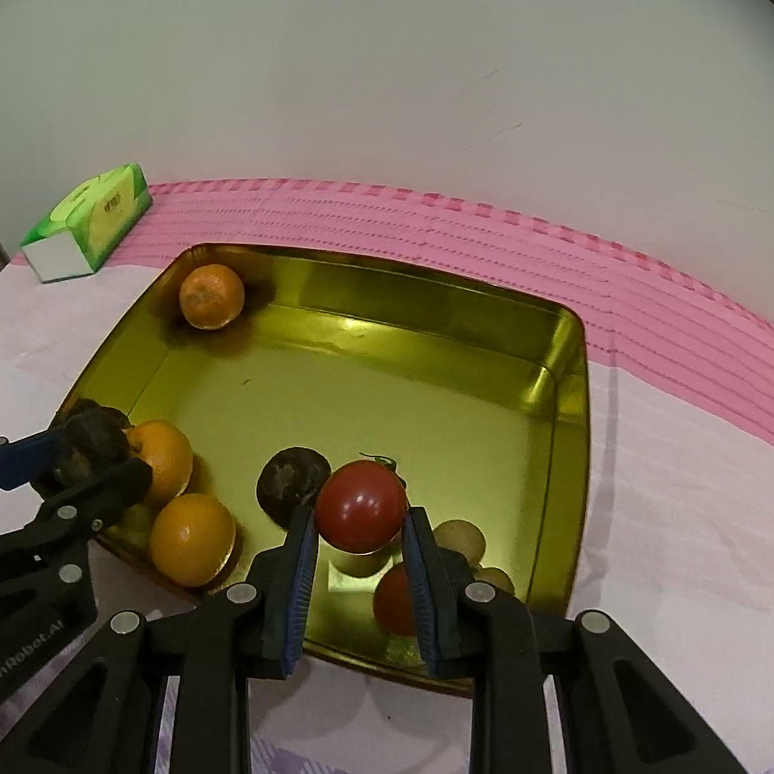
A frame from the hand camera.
Prompt: Does a leftward nudge carry the green tissue pack away from the centre or toward the centre of the image?
Response: Away from the centre.

Prompt: Which is nearer the right edge of the frame, the green tissue pack or the orange at pixel 212,296?
Response: The orange.

Prompt: Starting at the middle of the photo, does the path to the gold metal tray at pixel 569,393 head towards or away from the right border?
Response: Towards.

Prompt: If a banner gradually covered the image from the top down, which of the dark wrinkled fruit at pixel 90,440 or the green tissue pack would be hidden first?
Response: The green tissue pack.

Prompt: Filling the blank in 'the red tomato at pixel 360,505 is to the ___ of the orange at pixel 212,296', which word makes it false, left or right?
Response: Left.

Prompt: Making a collage where they overlap and the real depth order is kept, which of the orange at pixel 212,296 or the red tomato at pixel 360,505 goes behind?
Response: The orange.

